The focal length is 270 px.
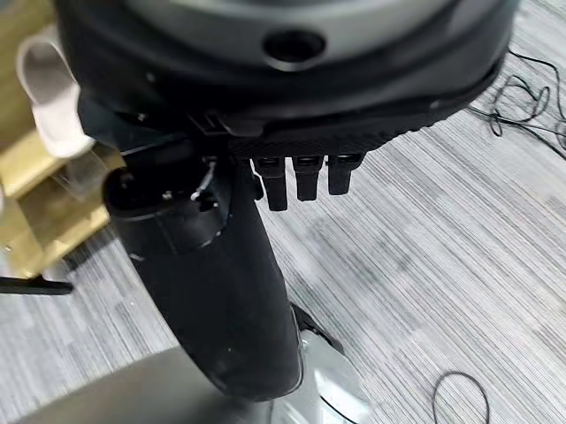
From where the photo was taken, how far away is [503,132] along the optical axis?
2.215ft

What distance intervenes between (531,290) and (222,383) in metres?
0.731

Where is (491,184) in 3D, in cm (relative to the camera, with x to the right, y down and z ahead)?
(49.8, -8.7, 64.4)

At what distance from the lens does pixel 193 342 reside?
0.083 metres

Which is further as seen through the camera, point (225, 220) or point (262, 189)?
point (262, 189)

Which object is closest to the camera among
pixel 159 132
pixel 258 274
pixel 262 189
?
pixel 159 132

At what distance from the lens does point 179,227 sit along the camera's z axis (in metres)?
0.061

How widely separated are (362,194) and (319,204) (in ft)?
0.356

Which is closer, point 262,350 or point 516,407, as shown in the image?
point 262,350

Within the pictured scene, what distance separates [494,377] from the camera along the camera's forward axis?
0.533 m

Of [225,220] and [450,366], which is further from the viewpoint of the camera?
[450,366]

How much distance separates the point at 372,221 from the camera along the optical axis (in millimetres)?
648

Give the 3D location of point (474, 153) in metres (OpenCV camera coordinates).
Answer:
(0.476, -0.167, 0.669)

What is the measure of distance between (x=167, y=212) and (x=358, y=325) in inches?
23.87

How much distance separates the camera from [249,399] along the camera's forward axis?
0.345 feet

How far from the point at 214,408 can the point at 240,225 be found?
138 mm

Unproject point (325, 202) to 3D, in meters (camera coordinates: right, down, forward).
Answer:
(0.105, -0.045, 0.670)

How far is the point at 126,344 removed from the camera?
610 millimetres

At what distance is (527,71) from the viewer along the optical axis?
70.3 cm

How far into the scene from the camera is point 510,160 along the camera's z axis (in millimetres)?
654

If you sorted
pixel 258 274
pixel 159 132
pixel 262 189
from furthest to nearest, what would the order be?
pixel 262 189, pixel 258 274, pixel 159 132

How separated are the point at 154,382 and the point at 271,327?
0.129 metres
